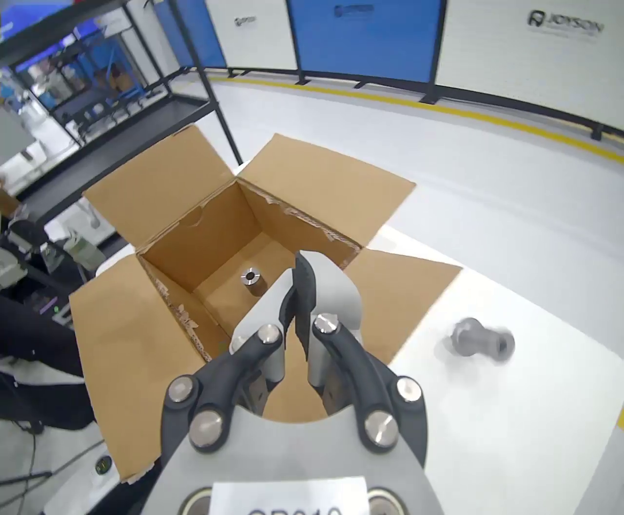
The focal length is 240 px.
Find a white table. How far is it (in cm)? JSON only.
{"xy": [511, 415], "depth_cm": 29.8}
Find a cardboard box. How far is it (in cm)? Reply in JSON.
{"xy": [160, 194], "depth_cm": 40.0}
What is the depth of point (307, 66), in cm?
255.7
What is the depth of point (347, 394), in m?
0.07
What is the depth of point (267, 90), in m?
2.80
